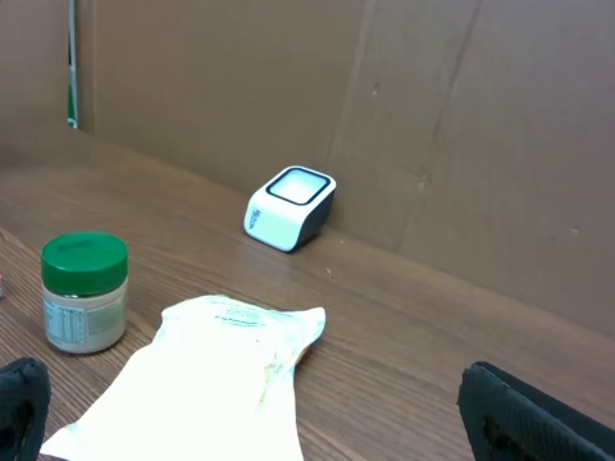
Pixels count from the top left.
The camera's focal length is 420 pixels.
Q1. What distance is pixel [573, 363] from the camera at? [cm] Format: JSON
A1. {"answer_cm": 48.2}

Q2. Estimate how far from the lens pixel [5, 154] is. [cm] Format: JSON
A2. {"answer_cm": 69.6}

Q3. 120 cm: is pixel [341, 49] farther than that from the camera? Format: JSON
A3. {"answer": false}

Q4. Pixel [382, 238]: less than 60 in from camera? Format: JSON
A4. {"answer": true}

